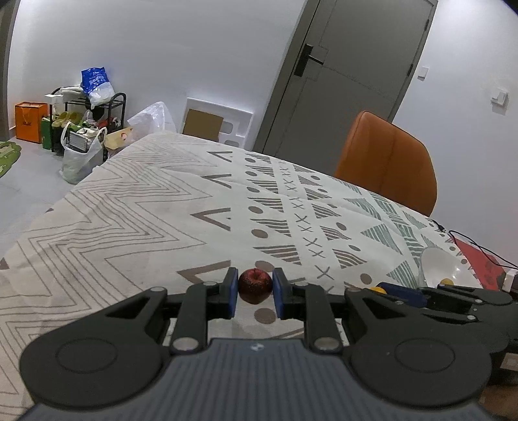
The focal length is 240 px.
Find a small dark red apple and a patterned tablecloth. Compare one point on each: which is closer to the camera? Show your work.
Small dark red apple: at (254, 285), depth ≈ 12.9 cm
Patterned tablecloth: at (145, 210), depth ≈ 23.0 cm
Compare the depths: 12.9 < 23.0
Closer to the camera: small dark red apple
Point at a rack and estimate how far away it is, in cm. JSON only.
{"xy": [109, 111], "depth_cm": 126.4}
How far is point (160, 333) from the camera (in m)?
0.077
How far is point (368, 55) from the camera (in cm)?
122.7
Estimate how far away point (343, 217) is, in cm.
34.6
